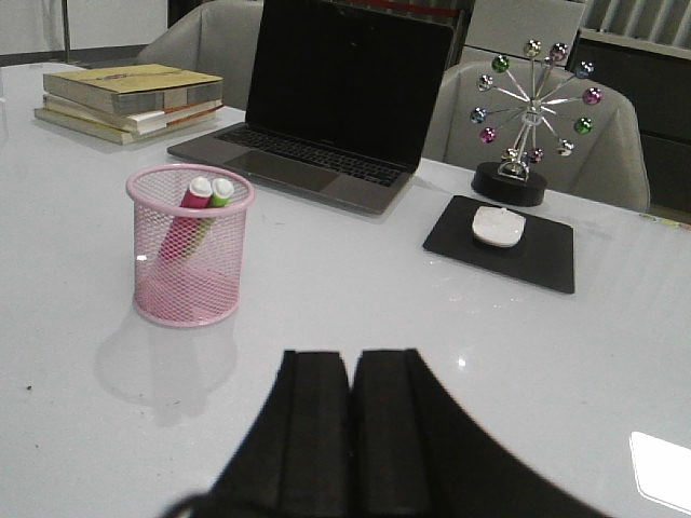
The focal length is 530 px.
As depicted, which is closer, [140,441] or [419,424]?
[419,424]

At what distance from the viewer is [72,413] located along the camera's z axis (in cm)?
31.7

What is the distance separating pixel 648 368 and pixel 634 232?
0.35m

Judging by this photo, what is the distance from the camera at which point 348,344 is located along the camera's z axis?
16.39 inches

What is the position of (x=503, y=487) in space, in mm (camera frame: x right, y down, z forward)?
(21, 31, 68)

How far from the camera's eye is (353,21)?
0.79 meters

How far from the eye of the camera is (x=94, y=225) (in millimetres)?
517

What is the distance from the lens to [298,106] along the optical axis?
2.780ft

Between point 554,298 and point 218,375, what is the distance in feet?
1.14

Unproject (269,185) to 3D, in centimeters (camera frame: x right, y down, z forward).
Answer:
(-9.3, -7.8, 67.6)

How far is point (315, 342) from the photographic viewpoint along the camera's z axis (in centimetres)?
41.3

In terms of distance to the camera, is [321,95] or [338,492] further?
[321,95]

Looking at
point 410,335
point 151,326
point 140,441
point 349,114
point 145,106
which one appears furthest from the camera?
point 349,114

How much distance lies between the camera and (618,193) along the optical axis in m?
0.88

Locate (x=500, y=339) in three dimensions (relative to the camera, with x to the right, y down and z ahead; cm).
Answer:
(13.5, 7.9, 45.6)

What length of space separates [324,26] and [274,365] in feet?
1.95

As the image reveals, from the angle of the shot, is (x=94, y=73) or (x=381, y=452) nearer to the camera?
(x=381, y=452)

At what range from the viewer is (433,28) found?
0.76 m

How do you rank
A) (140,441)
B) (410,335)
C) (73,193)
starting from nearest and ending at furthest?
(140,441) < (410,335) < (73,193)

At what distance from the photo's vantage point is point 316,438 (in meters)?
0.08

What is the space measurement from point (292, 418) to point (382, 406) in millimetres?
16

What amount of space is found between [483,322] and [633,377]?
0.12 m

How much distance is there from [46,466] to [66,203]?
1.089 feet
